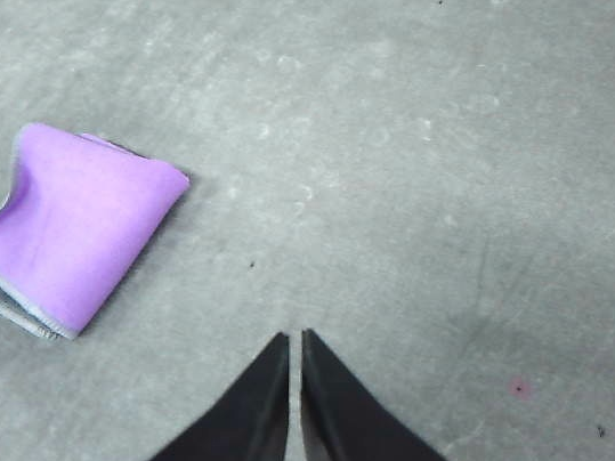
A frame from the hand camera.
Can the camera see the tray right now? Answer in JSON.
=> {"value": false}
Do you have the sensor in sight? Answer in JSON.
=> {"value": false}
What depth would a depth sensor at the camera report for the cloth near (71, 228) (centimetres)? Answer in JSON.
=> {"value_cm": 34.4}
